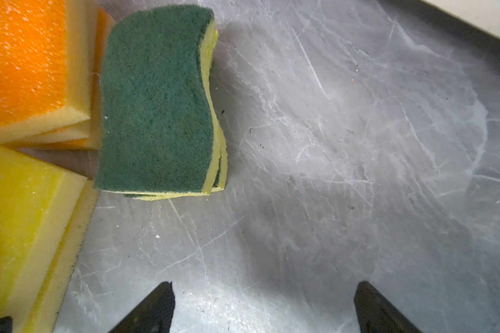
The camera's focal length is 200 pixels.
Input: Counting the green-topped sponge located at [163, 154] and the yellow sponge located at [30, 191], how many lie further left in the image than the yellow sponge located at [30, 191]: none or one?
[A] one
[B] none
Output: [B] none
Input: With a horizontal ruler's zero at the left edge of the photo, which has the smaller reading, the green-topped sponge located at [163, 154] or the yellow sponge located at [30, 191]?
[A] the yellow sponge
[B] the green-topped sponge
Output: [A] the yellow sponge
